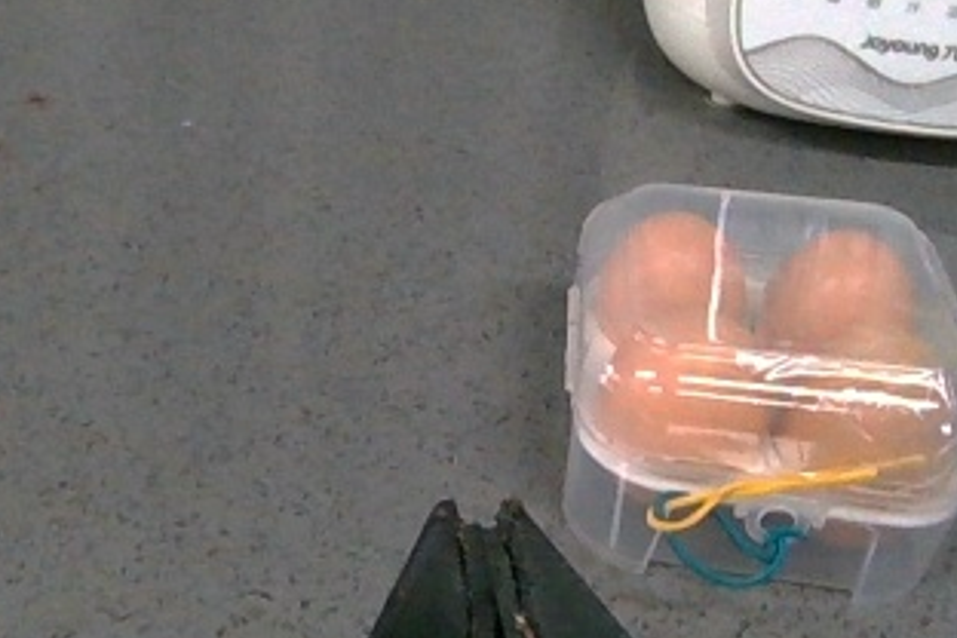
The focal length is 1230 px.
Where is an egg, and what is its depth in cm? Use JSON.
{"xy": [845, 280], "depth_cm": 32.7}
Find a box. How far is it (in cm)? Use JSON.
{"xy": [783, 397], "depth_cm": 29.1}
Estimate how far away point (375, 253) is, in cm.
44.0
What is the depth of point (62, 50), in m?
0.578
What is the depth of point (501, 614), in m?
0.083
